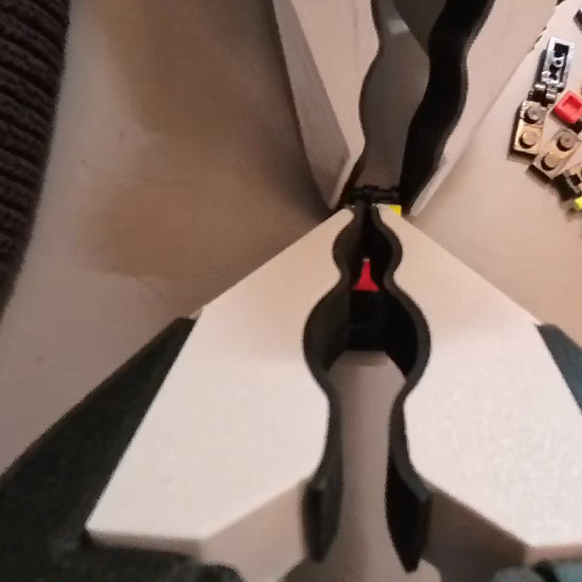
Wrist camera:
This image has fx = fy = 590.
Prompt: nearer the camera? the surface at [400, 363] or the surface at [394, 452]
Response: the surface at [394, 452]

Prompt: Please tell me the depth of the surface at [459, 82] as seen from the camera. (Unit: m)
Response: 0.135 m

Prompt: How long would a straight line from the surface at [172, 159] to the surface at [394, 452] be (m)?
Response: 0.126 m

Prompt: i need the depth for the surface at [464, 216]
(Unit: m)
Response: 0.169 m

